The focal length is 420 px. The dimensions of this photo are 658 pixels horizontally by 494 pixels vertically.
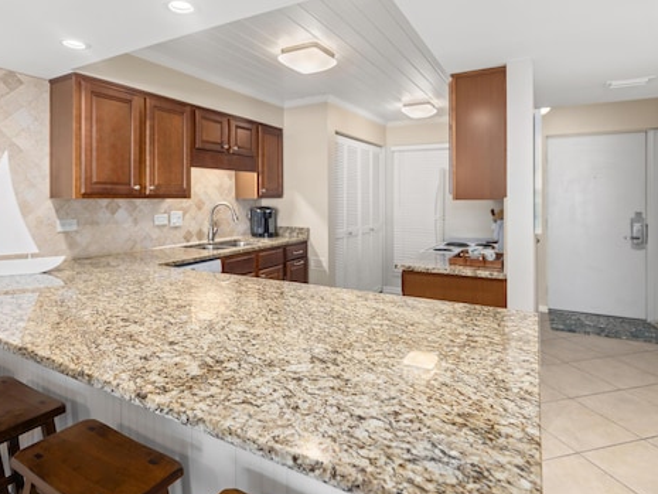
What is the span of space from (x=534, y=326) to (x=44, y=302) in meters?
1.81

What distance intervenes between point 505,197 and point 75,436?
2.37 metres

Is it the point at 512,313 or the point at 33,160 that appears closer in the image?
the point at 512,313

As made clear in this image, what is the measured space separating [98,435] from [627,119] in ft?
17.7

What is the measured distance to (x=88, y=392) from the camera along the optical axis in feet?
4.86

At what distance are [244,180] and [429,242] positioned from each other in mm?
2768

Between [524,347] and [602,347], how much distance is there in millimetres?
3345

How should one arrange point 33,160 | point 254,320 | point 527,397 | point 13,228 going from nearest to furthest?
1. point 527,397
2. point 254,320
3. point 13,228
4. point 33,160

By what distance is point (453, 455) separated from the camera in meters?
0.65

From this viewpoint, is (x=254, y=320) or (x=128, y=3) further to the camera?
(x=128, y=3)

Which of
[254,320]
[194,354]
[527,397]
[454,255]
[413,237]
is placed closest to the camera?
[527,397]

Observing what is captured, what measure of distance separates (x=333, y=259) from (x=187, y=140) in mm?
1998

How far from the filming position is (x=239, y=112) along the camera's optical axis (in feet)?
13.6

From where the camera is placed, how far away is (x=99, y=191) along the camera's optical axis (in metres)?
2.81

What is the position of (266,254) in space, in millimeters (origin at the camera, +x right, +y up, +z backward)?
(-585, -66, -3957)

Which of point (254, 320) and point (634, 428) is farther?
point (634, 428)

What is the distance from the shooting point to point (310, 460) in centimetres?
64

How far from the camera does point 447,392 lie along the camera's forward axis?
871 mm

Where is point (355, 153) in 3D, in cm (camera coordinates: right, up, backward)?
(33, 115, -524)

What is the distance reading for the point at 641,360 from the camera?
11.7 feet

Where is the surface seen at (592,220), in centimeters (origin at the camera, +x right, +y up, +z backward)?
(290, 30, -476)

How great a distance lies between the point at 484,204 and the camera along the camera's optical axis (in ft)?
18.1

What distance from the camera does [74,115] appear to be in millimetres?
2688
